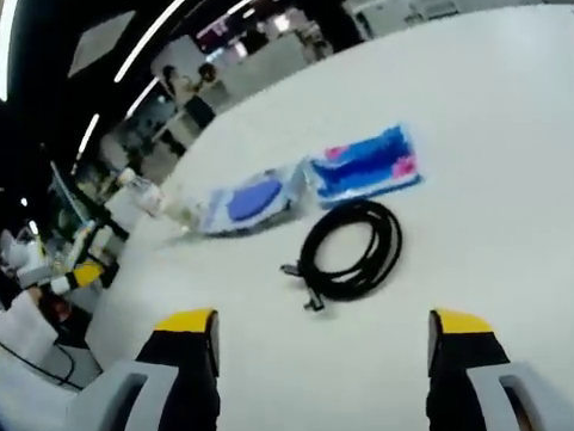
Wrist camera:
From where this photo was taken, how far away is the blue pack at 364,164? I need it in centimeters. 29.1 cm.
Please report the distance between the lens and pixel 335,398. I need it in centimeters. 15.9 cm.
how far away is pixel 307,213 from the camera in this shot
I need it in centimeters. 32.2 cm.
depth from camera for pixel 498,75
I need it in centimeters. 26.1 cm.
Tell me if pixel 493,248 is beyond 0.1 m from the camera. Yes.
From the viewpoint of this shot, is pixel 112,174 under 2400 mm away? No.
